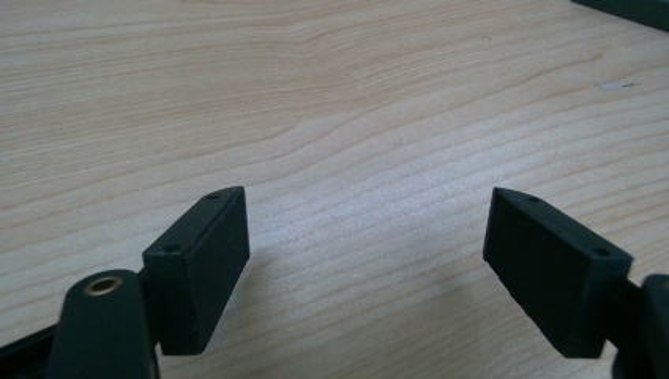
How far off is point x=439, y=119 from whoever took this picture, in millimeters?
~144 mm
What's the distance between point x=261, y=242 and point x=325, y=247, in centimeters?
~2.2 cm
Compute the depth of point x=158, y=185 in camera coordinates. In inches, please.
~4.8 in
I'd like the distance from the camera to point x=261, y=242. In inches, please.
~4.5 in
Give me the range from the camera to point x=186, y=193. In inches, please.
~4.8 in
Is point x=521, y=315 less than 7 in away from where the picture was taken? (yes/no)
yes
